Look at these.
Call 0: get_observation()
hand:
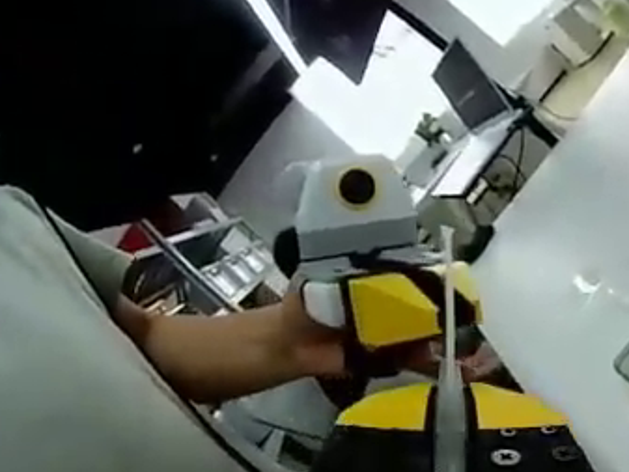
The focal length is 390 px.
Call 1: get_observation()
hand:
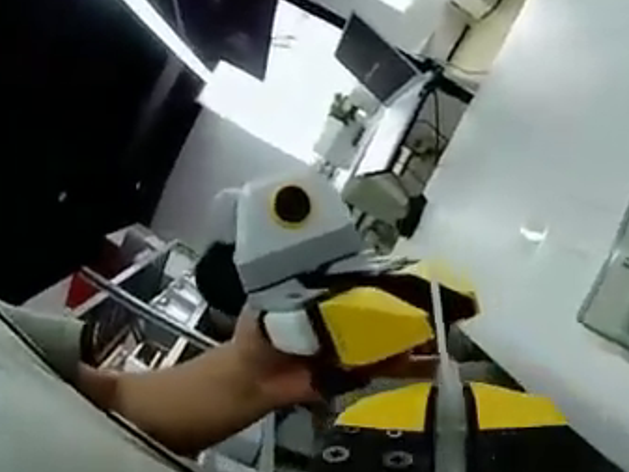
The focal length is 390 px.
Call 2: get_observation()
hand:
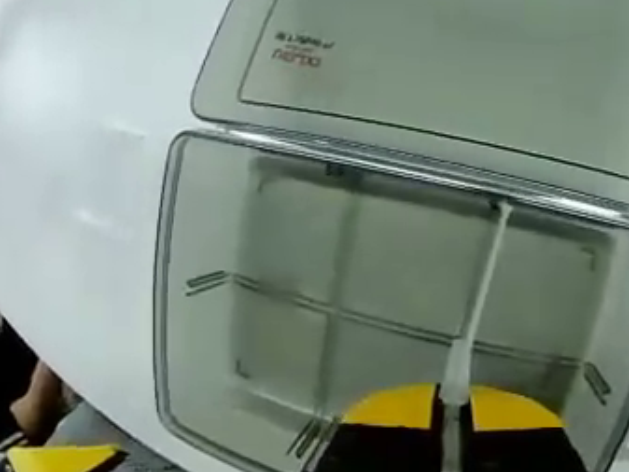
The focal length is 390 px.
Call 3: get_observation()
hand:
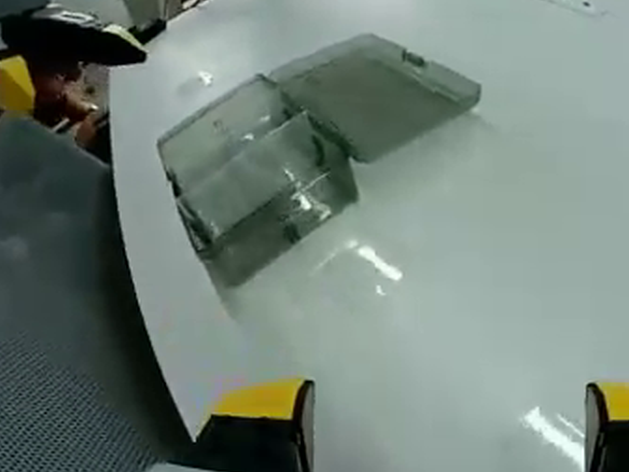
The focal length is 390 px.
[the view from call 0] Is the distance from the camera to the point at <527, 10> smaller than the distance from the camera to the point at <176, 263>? no
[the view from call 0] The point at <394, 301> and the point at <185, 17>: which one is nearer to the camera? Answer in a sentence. Pretty sure it's the point at <394, 301>.
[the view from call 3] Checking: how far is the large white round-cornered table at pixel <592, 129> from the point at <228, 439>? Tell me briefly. About 1 foot.
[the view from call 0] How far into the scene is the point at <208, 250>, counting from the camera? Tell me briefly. 10 feet or so.
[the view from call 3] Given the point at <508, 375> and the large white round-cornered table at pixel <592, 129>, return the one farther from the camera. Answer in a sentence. The large white round-cornered table at pixel <592, 129>, it's more distant.
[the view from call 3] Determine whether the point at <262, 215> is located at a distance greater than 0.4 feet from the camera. yes
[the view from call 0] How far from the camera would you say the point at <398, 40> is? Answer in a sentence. I'd say 13 feet.
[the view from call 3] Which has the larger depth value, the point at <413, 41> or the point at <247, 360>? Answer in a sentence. I'd go with the point at <413, 41>.
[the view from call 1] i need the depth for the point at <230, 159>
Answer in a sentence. It's about 15 feet away.
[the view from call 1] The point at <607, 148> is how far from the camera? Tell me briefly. 1 foot, roughly.
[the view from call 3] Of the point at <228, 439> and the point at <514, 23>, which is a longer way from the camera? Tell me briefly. the point at <514, 23>
